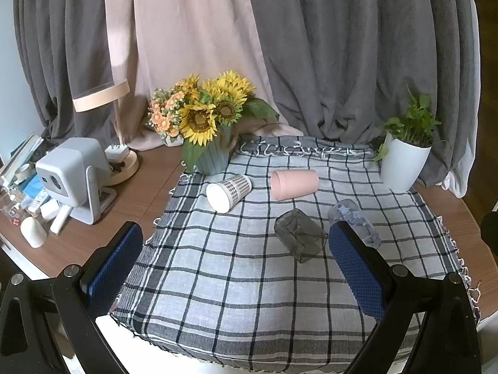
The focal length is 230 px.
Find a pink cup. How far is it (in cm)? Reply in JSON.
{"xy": [295, 185], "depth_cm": 50.9}
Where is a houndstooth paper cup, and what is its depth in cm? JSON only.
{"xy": [229, 192], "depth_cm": 49.3}
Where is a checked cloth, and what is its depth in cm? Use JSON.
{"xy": [238, 296], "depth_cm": 33.8}
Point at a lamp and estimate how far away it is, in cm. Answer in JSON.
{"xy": [105, 100], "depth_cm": 50.6}
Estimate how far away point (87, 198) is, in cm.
46.3
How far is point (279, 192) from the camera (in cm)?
54.5
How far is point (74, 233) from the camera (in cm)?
45.5
